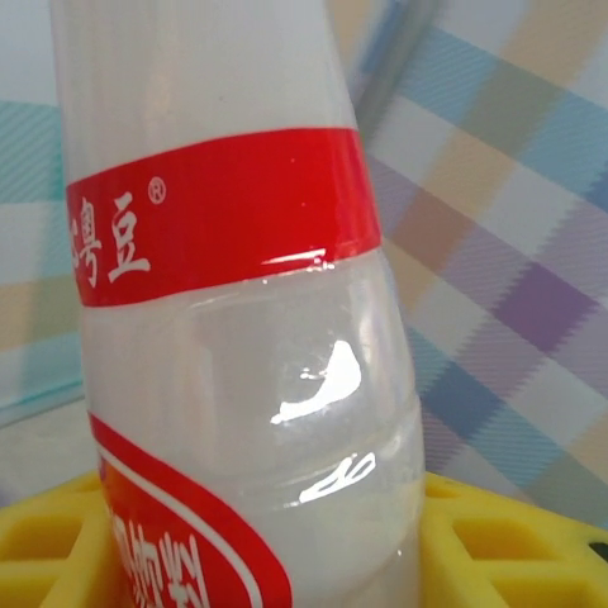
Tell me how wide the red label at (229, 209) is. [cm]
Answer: 1.7cm.
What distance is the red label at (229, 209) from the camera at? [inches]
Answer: 2.4in.
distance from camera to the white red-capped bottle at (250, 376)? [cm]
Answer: 5.9cm.
